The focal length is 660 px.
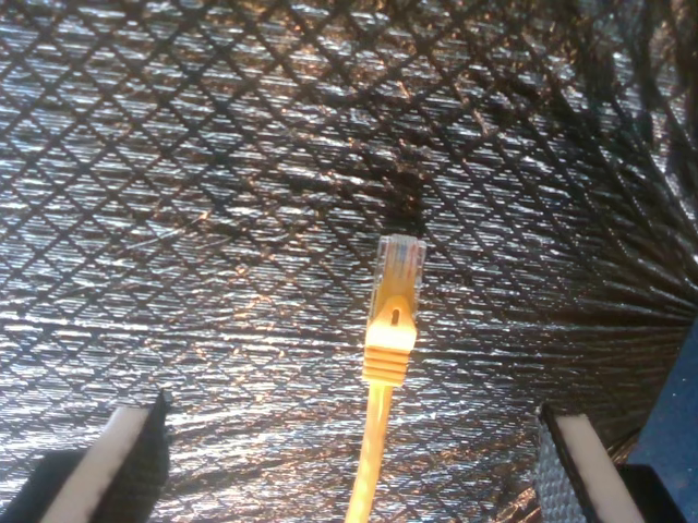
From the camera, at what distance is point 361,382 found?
194 mm

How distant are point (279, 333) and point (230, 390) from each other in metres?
0.025

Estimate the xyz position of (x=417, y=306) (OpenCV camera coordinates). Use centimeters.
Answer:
(1.5, 1.2, 16.4)

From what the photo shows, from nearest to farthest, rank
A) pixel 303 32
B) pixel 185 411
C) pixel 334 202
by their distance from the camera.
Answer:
pixel 303 32, pixel 334 202, pixel 185 411

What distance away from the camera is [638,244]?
17.5 centimetres

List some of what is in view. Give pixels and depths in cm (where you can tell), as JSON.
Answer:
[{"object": "cable", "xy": [390, 348]}, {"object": "clear plug", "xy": [400, 258]}, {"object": "black quilted mat", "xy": [219, 219], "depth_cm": 16.7}]

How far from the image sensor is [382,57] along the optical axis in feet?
0.485

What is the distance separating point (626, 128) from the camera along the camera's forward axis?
0.519 feet

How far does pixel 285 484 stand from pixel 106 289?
0.277 feet

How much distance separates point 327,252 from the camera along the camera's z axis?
0.172 metres

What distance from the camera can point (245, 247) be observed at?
171mm

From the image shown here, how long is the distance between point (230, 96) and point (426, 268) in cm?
6.6

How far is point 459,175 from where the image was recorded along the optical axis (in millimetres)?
163

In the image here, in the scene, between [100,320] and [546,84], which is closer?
[546,84]

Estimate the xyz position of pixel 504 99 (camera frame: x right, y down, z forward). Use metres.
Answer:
(0.034, -0.037, 0.153)

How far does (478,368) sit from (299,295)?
0.057 metres

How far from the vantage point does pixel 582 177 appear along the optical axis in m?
0.164

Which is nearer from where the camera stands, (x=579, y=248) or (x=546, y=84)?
(x=546, y=84)
